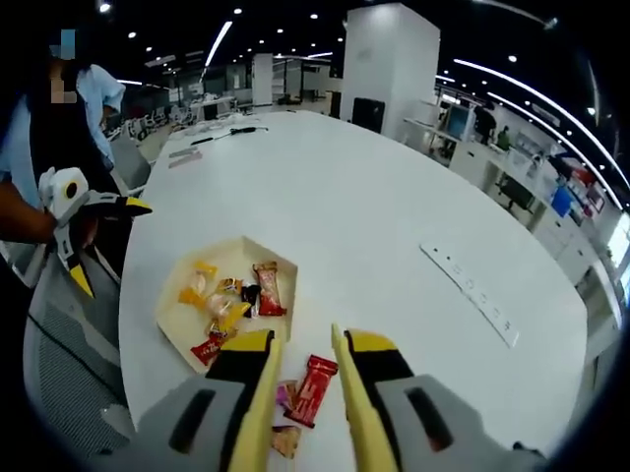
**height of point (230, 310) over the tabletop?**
3.1 centimetres

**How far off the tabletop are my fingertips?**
13.2 centimetres

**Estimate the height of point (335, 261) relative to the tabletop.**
0.0 centimetres

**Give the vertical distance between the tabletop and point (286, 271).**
2.0 centimetres

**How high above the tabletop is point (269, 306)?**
2.0 centimetres

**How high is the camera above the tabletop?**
26.0 centimetres

